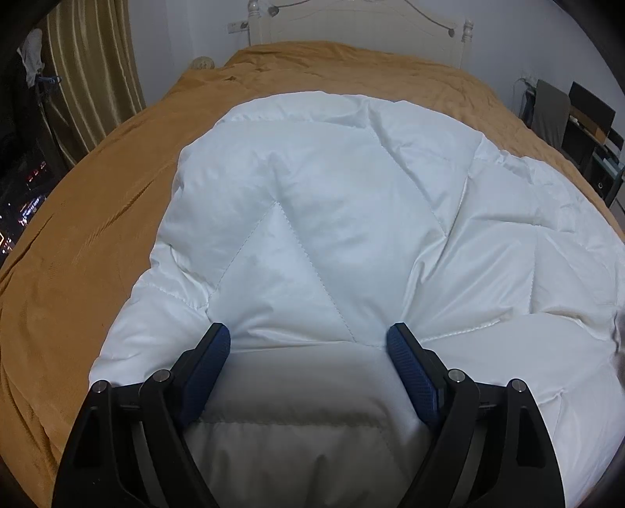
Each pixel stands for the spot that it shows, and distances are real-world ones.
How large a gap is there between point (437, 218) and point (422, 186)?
25 mm

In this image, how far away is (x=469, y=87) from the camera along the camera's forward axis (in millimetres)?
795

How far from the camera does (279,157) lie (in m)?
0.14

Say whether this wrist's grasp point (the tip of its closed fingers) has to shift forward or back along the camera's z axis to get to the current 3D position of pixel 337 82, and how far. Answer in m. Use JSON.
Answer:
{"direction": "forward", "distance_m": 0.407}

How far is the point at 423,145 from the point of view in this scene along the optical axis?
15.6cm

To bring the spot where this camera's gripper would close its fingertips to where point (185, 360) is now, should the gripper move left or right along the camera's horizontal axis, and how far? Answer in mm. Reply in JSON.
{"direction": "left", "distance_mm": 44}

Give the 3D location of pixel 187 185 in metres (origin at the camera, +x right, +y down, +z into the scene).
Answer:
(-0.074, -0.047, 0.132)

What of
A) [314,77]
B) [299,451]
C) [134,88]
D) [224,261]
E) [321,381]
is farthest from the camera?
[134,88]

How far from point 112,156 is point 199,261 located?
34.2 cm

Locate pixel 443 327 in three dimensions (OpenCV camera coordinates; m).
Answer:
(0.077, 0.037, 0.116)

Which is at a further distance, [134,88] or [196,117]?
[134,88]

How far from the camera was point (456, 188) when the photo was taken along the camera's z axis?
150 millimetres

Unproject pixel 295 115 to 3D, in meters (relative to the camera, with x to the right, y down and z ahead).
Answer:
(-0.008, -0.106, 0.154)

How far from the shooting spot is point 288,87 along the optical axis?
48.0 cm

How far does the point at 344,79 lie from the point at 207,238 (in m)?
0.73

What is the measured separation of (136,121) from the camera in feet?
1.20

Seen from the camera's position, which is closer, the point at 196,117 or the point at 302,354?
the point at 302,354

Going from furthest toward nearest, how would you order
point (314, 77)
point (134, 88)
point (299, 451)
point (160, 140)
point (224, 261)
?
point (134, 88) > point (314, 77) > point (160, 140) > point (224, 261) > point (299, 451)

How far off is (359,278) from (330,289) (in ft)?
0.05

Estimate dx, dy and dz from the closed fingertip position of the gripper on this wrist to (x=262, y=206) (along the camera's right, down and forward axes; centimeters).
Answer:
(-2.5, -6.6, 0.3)

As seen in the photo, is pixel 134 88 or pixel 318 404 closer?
pixel 318 404

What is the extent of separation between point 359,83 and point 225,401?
758 millimetres

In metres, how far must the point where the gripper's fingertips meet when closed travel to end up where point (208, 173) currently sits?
0.11

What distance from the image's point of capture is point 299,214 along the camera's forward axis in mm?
133

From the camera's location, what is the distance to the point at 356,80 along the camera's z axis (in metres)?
0.58

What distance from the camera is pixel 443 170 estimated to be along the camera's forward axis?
153mm

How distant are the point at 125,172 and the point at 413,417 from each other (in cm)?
36.9
